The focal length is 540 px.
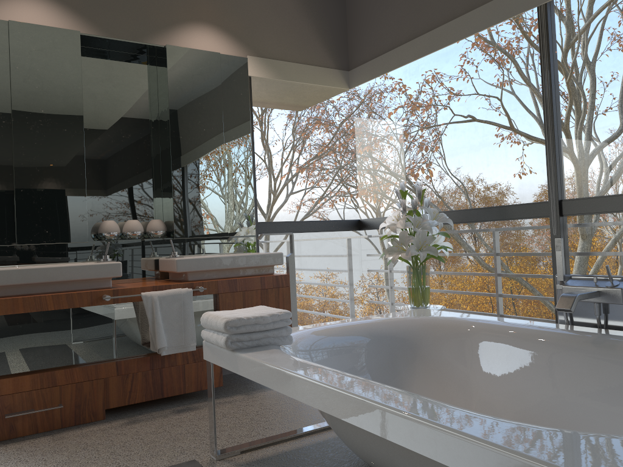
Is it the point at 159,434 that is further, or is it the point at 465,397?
the point at 159,434

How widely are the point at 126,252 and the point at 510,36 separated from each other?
419 centimetres

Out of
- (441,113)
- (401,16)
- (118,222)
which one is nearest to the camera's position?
(118,222)

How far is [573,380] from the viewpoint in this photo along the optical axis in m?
2.08

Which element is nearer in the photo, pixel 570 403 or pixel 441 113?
pixel 570 403

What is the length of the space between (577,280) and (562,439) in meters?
1.44

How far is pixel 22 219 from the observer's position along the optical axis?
10.4ft

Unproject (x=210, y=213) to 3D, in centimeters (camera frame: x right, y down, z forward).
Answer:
(-71, -11, 380)

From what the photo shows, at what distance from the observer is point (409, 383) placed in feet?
8.50

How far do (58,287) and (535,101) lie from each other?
16.4 m

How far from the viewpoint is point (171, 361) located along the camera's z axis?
316 centimetres

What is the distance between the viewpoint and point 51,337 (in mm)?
2869

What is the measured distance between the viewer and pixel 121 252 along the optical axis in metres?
3.48

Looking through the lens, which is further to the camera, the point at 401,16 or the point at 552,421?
the point at 401,16

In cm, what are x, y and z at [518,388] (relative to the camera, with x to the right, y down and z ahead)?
(87, 67, 226)

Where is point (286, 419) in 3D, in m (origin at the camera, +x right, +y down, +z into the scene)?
(-0.13, 1.00, 2.80)

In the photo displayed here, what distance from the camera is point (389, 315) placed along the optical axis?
9.48 feet

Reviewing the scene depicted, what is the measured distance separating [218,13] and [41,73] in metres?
1.32

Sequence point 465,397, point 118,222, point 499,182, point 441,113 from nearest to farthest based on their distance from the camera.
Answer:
point 465,397 → point 118,222 → point 499,182 → point 441,113

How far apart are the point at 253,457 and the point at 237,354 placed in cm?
56

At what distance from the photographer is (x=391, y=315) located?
2.88 m

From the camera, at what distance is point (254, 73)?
4.06 metres

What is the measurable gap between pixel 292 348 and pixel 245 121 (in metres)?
2.15
